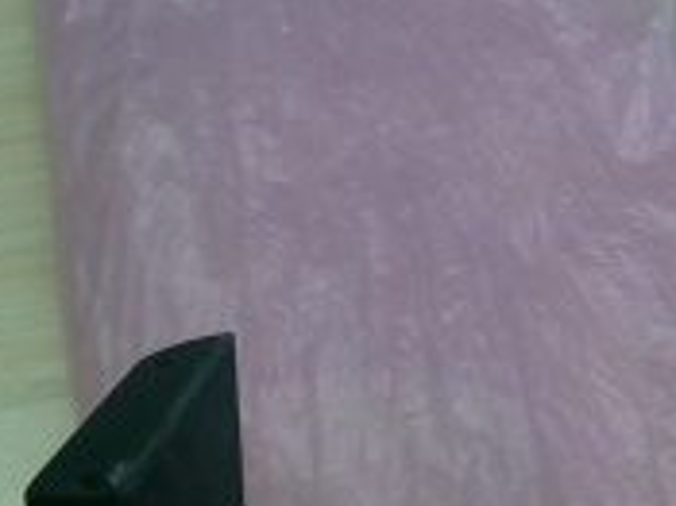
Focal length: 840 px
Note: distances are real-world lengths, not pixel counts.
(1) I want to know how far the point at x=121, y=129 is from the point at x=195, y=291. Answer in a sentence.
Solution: The actual distance between the point at x=121, y=129 and the point at x=195, y=291 is close to 5.8cm.
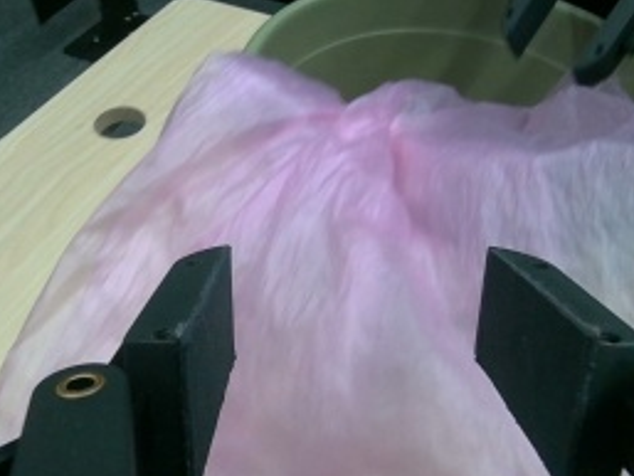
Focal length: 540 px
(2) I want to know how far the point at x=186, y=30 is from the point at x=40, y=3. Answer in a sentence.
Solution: The actual distance between the point at x=186, y=30 and the point at x=40, y=3 is close to 115.8cm.
